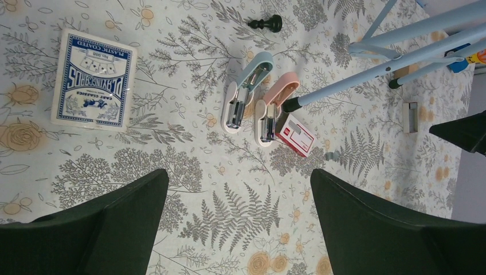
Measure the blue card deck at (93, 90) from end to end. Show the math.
True span ≈ 8.9 cm
Edge pixels: (88, 128), (100, 38)
Span in pixels = √((100 - 88)² + (128 - 38)²) = 91 px
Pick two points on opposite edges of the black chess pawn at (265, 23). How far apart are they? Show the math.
True span ≈ 4.8 cm
Edge pixels: (247, 23), (282, 23)
Span in pixels = 282 - 247 = 35 px
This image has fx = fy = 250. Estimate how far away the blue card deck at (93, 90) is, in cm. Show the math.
Distance from the camera = focal length · true span / span in pixels = 250 · 8.9 / 91 = 24.5 cm
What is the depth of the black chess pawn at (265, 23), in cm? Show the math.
Distance from the camera = focal length · true span / span in pixels = 250 · 4.8 / 35 = 34.3 cm
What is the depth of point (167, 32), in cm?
28.9
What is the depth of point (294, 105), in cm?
36.0
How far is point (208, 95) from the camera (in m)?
0.32
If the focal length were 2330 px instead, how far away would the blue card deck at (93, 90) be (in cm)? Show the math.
Distance from the camera = focal length · true span / span in pixels = 2330 · 8.9 / 91 = 227.9 cm
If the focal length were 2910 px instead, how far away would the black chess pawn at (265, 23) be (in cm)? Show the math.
Distance from the camera = focal length · true span / span in pixels = 2910 · 4.8 / 35 = 399.1 cm
